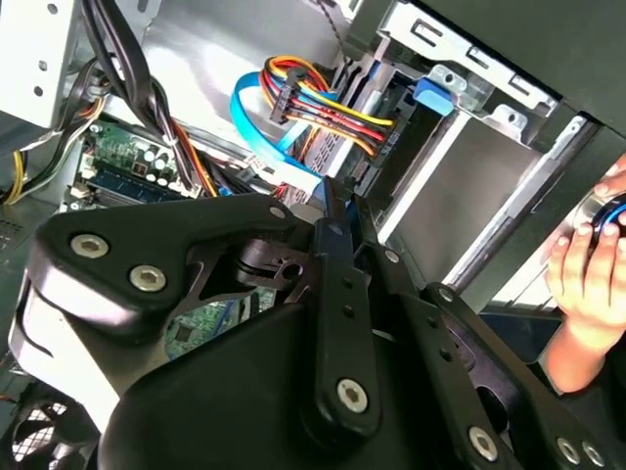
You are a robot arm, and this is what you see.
depth from camera for the spot at 541,65
Use mm. A rough figure will do. Answer in a sentence.
The spot at 541,65 appears at a camera distance of 144 mm.
Who's closer to the camera, the spot at 530,306 or the spot at 592,115? Answer in a sentence.
Between the spot at 530,306 and the spot at 592,115, the lens is nearest to the spot at 592,115.
Could you estimate how far the spot at 295,441 is from the camera? Use mm. A rough figure will do. Answer in a sentence.
The estimated depth of the spot at 295,441 from the camera is 61 mm.
What's the depth to the spot at 570,50? Use mm. A rough figure will do. Answer in a sentence.
The spot at 570,50 lies at roughly 143 mm from the camera.
Find the depth of the spot at 183,283. Use mm. A rough figure will do. Answer in a sentence.
The camera sees the spot at 183,283 at a depth of 73 mm.
Range to the spot at 50,249? Use mm. A rough figure will do. Answer in a sentence.
The spot at 50,249 appears at a camera distance of 65 mm.
